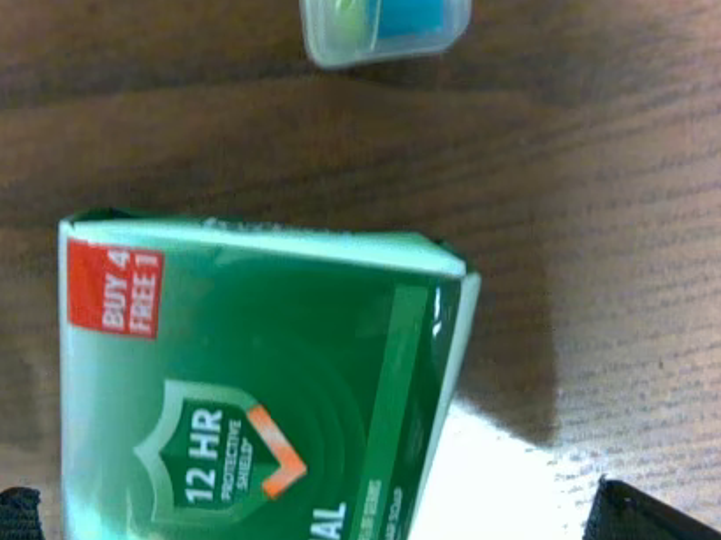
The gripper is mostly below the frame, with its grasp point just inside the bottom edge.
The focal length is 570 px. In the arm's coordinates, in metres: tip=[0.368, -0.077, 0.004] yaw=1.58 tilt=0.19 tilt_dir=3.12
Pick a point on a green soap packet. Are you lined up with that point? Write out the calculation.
Green soap packet: at (266, 338)
Where the gripper would land: (298, 516)
Gap right in the picture: about -0.005 m
Gap up in the picture: about 0.035 m
Picture right, in the arm's axes = (cos(yaw), sin(yaw)) = (cos(1.58), sin(1.58)) = (-0.009, 1.000)
Picture up, in the arm's axes = (-sin(yaw), cos(yaw)) = (-1.000, -0.009)
Move = gap right * picture right + gap up * picture up = -0.005 * (-0.009, 1.000) + 0.035 * (-1.000, -0.009) = (-0.035, -0.005) m
Target = tip + move = (0.368, -0.077) + (-0.035, -0.005) = (0.333, -0.082) m
Length of the move = sqrt((-0.035)^2 + (-0.005)^2) = 0.035 m
Lined up (within 0.02 m)? 0.035 >= 0.02, so no
